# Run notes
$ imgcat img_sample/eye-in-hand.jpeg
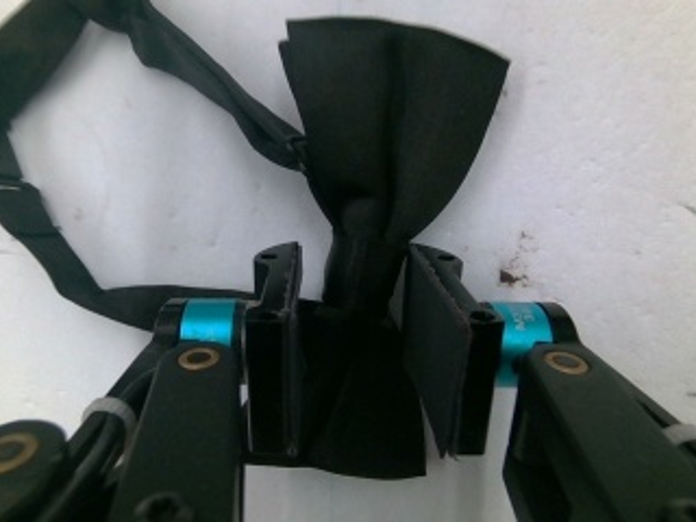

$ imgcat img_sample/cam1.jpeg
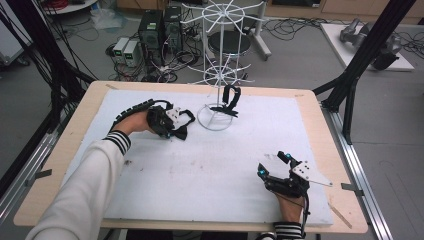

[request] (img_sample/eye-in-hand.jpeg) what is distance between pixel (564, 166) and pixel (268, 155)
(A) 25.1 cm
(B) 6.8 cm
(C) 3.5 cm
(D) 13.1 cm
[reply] (B) 6.8 cm
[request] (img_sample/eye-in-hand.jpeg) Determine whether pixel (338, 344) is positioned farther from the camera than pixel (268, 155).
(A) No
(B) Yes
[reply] (A) No
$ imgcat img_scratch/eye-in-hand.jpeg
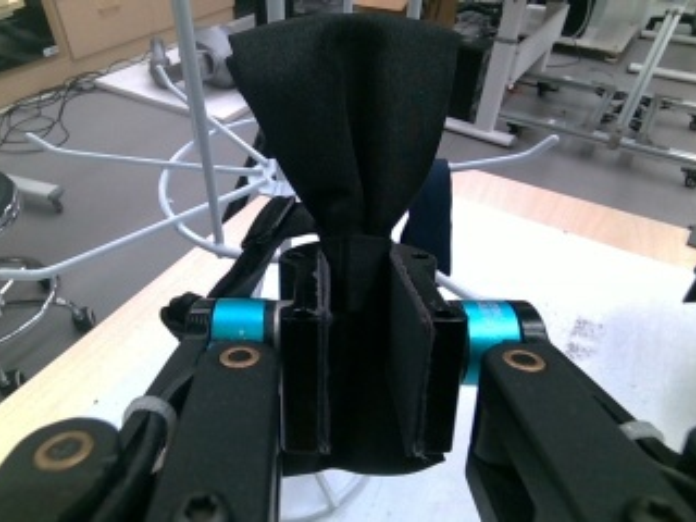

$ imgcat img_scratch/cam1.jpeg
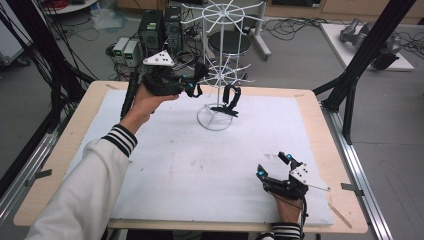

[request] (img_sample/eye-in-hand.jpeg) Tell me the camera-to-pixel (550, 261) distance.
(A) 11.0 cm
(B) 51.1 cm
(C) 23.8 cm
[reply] (A) 11.0 cm
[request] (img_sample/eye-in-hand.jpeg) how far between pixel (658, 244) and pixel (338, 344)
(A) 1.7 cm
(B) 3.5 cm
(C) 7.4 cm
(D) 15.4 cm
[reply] (C) 7.4 cm
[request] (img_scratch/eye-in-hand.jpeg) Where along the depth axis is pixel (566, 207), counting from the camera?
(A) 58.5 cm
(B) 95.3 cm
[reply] (A) 58.5 cm
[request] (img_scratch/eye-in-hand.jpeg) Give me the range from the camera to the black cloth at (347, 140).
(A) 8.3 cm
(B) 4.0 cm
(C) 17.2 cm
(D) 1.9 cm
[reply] (A) 8.3 cm
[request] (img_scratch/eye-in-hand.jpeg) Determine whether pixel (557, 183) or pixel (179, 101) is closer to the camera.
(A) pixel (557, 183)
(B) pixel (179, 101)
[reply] (A) pixel (557, 183)
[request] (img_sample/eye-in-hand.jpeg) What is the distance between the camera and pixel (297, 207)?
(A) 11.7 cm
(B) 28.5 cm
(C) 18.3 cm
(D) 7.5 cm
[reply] (A) 11.7 cm
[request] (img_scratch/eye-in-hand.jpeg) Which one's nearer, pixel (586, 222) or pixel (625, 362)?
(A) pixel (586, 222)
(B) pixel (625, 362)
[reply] (B) pixel (625, 362)
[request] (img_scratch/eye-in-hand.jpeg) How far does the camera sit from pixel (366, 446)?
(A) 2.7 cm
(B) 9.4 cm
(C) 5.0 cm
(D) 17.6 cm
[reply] (B) 9.4 cm
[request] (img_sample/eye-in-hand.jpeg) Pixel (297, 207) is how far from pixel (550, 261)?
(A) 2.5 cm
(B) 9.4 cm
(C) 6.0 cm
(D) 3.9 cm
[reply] (C) 6.0 cm
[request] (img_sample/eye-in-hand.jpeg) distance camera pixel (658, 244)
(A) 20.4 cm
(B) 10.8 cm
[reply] (B) 10.8 cm
